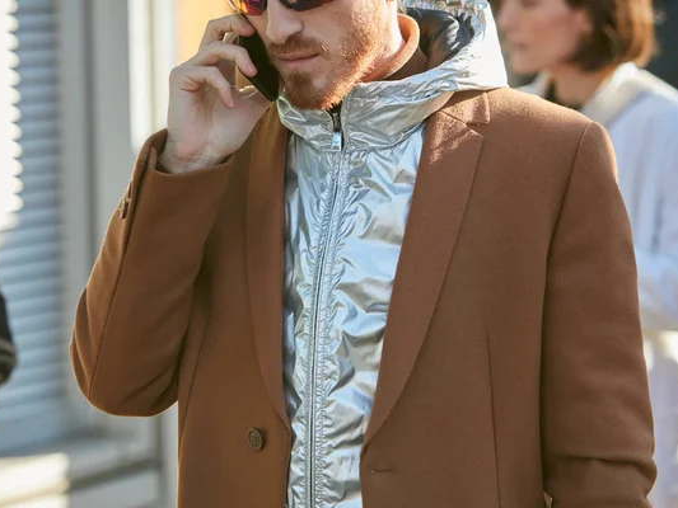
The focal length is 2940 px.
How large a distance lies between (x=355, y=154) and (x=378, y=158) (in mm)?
50

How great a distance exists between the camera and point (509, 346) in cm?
540

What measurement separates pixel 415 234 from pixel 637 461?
58cm

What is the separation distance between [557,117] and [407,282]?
0.48m

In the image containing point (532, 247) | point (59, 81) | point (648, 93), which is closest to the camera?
point (532, 247)

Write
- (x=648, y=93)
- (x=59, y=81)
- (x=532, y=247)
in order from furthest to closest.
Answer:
(x=59, y=81)
(x=648, y=93)
(x=532, y=247)

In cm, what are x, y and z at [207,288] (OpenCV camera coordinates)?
(-26, 7, 586)

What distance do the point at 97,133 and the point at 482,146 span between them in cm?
501

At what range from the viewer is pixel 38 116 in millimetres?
10323

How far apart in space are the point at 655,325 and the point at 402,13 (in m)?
2.41

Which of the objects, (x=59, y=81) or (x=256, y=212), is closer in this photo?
(x=256, y=212)

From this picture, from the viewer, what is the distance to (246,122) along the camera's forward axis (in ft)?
19.0

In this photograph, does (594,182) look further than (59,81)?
No

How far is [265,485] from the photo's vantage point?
18.3 feet

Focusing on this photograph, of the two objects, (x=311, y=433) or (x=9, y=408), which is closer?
(x=311, y=433)

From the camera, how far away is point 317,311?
5504mm

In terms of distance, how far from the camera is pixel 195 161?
18.6 feet

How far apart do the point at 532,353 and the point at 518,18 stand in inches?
158

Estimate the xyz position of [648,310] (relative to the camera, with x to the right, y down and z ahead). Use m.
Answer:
(0.89, 0.16, 8.44)

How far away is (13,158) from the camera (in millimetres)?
10151

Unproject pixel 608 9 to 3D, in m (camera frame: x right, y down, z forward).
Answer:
(0.84, -0.76, 9.13)

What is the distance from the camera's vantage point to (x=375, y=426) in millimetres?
5336

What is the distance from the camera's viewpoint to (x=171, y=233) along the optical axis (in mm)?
5567
